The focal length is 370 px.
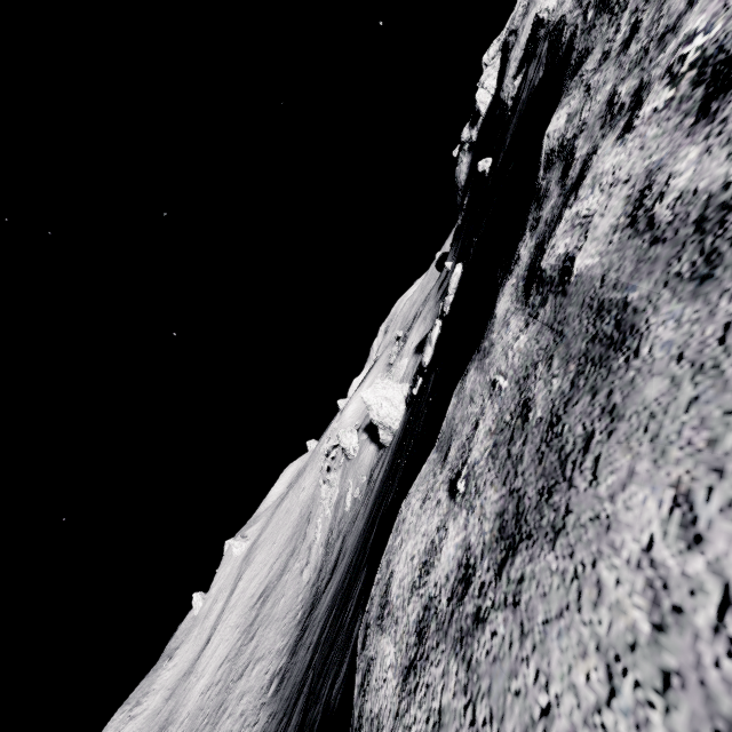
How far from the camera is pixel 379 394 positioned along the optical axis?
20281 mm

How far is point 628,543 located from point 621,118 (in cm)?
237

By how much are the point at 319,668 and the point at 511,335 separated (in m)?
12.4

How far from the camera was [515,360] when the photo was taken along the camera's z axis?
226cm

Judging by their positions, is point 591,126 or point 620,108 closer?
point 620,108

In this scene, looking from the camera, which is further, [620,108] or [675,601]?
[620,108]

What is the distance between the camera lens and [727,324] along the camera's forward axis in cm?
103

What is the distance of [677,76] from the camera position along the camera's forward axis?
173cm

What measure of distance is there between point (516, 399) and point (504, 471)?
44 cm

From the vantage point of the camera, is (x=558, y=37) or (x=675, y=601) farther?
(x=558, y=37)

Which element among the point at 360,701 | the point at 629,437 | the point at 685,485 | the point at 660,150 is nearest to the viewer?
the point at 685,485

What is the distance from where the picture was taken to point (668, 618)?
866 mm

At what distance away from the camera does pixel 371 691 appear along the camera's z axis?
229 cm

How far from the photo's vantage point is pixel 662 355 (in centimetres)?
121

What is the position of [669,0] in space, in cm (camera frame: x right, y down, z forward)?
(170, -205, 205)

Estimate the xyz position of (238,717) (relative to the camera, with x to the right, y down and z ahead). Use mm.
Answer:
(-8275, 22822, 23750)

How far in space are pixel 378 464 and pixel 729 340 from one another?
22001mm

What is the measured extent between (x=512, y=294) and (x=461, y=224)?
32.2m

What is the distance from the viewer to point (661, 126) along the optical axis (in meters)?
1.73

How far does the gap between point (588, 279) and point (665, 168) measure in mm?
528

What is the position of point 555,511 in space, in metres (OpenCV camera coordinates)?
(0.71, 0.55, 1.37)

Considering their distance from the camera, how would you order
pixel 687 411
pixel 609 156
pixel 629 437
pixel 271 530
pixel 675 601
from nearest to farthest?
pixel 675 601
pixel 687 411
pixel 629 437
pixel 609 156
pixel 271 530

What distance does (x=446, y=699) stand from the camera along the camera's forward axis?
4.93ft
